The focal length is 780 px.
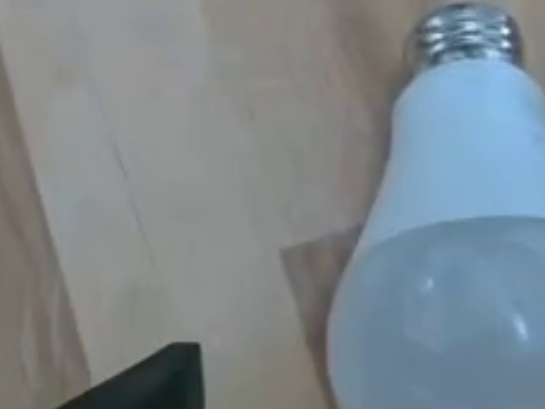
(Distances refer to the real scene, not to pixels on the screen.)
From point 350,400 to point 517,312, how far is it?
35mm

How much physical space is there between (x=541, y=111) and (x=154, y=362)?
9.6cm

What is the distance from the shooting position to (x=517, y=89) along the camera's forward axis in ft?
0.497

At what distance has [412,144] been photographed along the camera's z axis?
14.9 centimetres

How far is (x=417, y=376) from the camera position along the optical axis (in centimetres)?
12.4

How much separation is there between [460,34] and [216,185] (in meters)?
0.063

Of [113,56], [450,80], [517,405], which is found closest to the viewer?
[517,405]

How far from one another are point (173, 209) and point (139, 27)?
0.044 metres

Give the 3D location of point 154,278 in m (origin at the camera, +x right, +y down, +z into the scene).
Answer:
(-0.026, 0.017, 0.174)

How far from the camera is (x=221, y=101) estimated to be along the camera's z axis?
184mm

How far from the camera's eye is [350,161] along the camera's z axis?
0.181 metres

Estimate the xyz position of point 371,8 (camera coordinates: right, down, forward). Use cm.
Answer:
(2.5, -4.7, 19.0)

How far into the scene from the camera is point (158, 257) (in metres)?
0.175

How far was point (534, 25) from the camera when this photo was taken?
0.623 ft

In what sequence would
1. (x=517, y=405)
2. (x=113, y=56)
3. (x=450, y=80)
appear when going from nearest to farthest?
(x=517, y=405)
(x=450, y=80)
(x=113, y=56)

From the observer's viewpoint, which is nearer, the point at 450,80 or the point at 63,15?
the point at 450,80

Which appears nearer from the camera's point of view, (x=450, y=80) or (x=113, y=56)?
(x=450, y=80)

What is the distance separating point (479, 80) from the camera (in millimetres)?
152

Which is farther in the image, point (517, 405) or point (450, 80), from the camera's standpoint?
point (450, 80)

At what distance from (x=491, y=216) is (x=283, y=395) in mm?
67

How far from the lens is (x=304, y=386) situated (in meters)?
0.169

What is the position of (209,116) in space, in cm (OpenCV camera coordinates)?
(-1.4, -2.0, 18.3)
